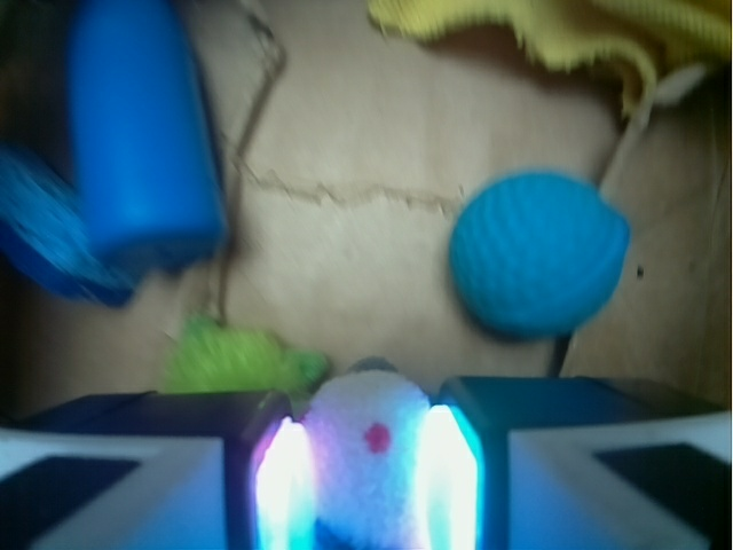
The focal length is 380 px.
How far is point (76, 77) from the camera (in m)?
0.090
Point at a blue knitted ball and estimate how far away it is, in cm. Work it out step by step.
Location: (538, 253)
Endpoints: (451, 235), (619, 278)
Size in pixels = √((619 - 451)² + (278 - 235)²) = 173 px
True size ≈ 3.8 cm
Distance = focal length · true size / size in pixels = 380 · 3.8 / 173 = 8.3 cm
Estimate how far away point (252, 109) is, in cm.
11.7
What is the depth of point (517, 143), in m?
0.115
